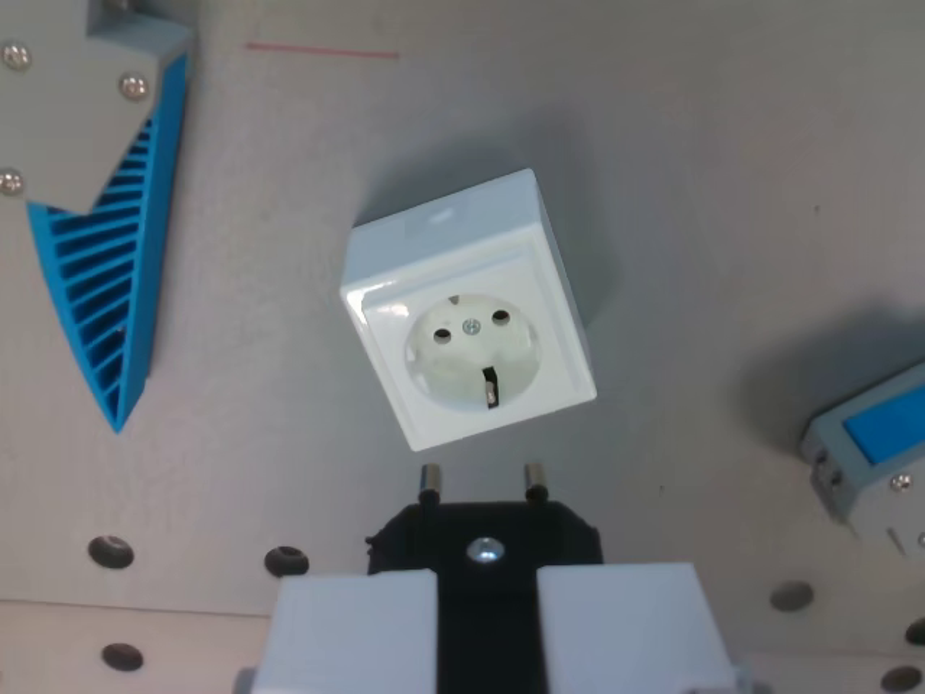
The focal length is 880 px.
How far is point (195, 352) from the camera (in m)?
0.308
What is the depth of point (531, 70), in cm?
26.2
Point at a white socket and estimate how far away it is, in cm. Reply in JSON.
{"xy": [457, 292], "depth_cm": 24.4}
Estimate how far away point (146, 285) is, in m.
0.275
